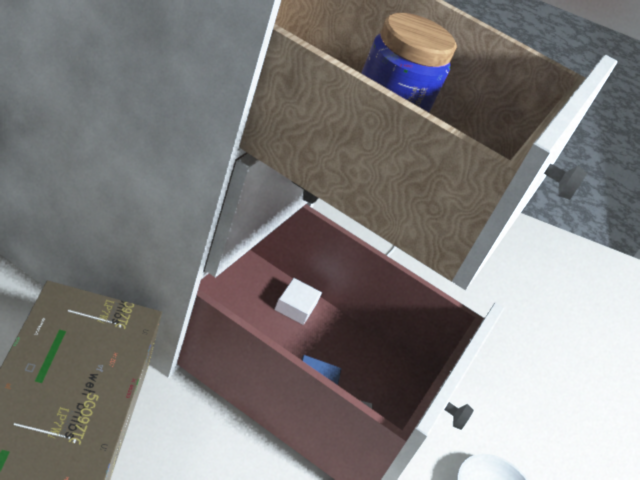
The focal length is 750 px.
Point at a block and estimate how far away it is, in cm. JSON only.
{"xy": [298, 301], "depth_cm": 86.6}
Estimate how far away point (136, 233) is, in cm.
69.3
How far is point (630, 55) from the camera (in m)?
4.684
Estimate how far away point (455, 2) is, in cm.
443.7
